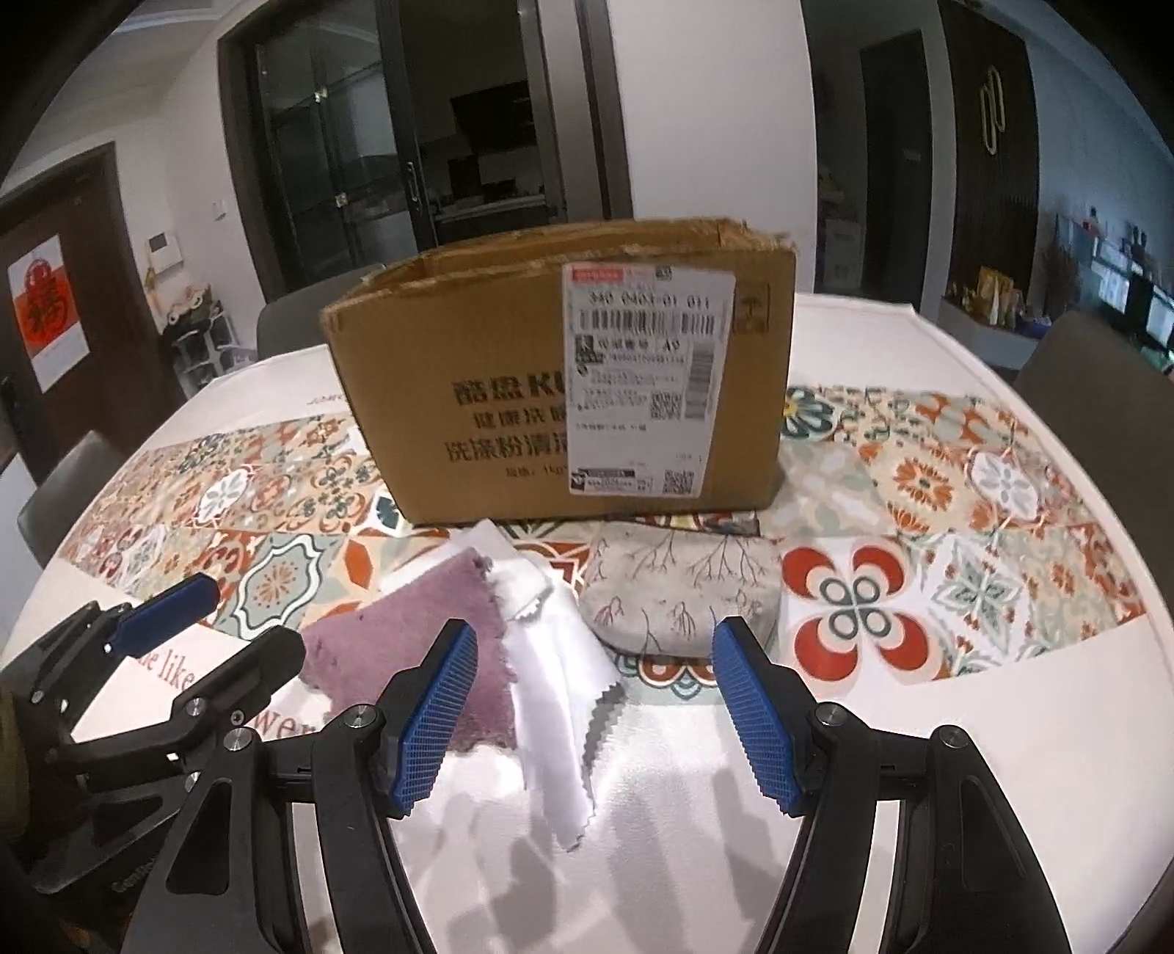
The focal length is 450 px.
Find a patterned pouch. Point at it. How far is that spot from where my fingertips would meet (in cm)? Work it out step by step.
Where the fingertips would meet: pixel (596, 630), depth ≈ 12.9 cm
Patterned pouch: pixel (658, 591), depth ≈ 20.1 cm
Forward = object depth - fingertip depth = 20.1 - 12.9 = 7.2 cm
Right of the fingertips ≈ 2.8 cm
Down from the fingertips ≈ 0.2 cm
Total distance = sqrt(forward^2 + right^2 + down^2) = sqrt(7.2^2 + 2.8^2 + 0.2^2) = 7.7 cm
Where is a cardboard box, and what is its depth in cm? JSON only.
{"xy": [446, 349], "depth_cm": 19.5}
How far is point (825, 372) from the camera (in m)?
0.384
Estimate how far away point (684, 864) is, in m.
0.127
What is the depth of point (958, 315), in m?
1.554
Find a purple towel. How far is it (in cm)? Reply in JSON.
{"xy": [356, 650], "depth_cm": 18.2}
